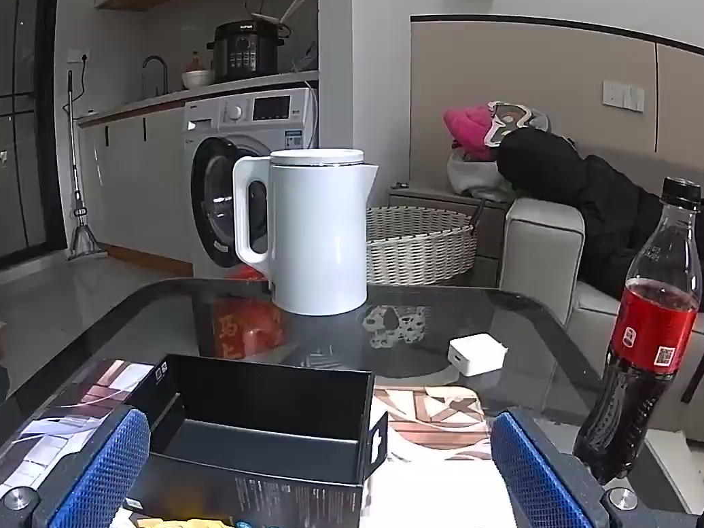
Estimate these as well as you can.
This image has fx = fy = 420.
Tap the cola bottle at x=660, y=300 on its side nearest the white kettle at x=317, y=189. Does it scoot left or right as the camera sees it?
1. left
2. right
2. right
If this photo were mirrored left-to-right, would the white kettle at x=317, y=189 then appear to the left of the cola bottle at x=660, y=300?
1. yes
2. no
2. no
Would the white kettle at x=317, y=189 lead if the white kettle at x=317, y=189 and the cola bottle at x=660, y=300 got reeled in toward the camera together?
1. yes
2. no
2. no
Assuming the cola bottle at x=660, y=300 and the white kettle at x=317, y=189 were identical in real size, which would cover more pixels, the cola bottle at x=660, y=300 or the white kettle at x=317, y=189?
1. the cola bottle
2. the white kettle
1. the cola bottle
